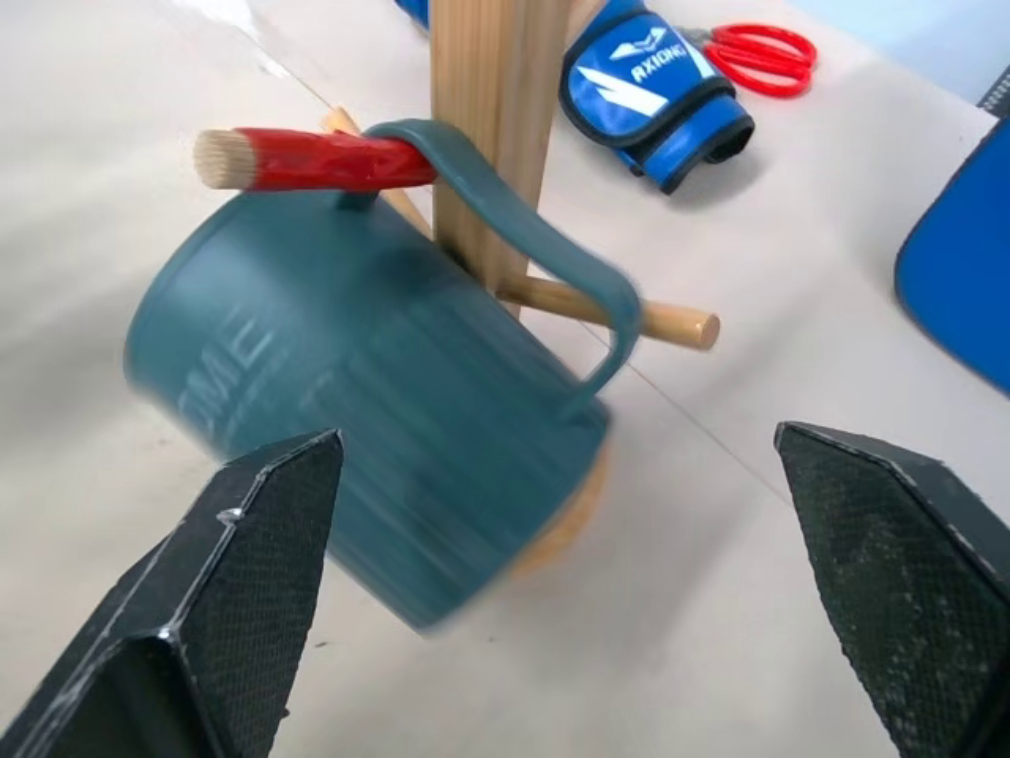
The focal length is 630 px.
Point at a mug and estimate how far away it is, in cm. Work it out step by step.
Position in the image: (306, 311)
Endpoints: (231, 201), (568, 496)
Size in the image = sqrt((568 - 231)^2 + (496 - 201)^2) = 448 px
True size: about 10.2 cm
Distance = focal length * true size / size in the image = 630 * 10.2 / 448 = 14.3 cm
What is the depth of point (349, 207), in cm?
14.6
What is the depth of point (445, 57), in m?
0.140
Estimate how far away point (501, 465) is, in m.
0.142
